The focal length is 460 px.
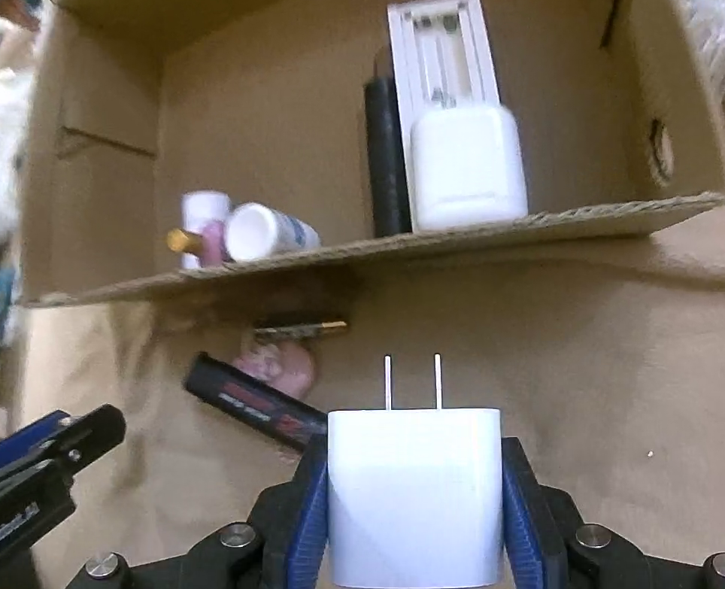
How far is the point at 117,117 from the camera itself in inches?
9.45

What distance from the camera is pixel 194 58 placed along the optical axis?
27.3 centimetres

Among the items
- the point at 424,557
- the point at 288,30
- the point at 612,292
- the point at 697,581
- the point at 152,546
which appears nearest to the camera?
the point at 697,581

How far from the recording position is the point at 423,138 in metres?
0.177

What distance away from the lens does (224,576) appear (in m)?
0.063

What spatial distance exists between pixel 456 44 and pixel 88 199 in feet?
0.674

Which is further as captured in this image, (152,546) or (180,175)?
(180,175)

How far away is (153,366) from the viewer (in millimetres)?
248

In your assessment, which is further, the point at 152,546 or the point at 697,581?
the point at 152,546

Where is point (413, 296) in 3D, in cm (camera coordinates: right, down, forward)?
(2.2, 0.1, 20.0)

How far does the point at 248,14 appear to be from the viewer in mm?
256

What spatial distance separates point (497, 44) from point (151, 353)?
0.826ft

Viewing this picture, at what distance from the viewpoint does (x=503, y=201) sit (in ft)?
0.533

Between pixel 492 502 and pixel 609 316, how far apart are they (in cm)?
10.9

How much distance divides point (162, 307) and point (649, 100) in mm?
268

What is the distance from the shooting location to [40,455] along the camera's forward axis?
156 mm

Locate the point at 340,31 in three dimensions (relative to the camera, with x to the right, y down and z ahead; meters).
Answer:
(-0.016, -0.150, 0.233)

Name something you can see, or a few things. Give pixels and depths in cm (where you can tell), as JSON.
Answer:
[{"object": "white rounded case", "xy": [468, 169], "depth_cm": 16.7}, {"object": "white tray-like housing", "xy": [444, 53], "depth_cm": 19.0}, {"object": "white plug adapter", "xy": [415, 500], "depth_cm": 9.1}, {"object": "black cylinder", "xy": [387, 158], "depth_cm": 20.5}, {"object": "cardboard box", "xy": [496, 229]}, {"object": "gold cap", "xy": [179, 240], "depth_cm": 19.5}]
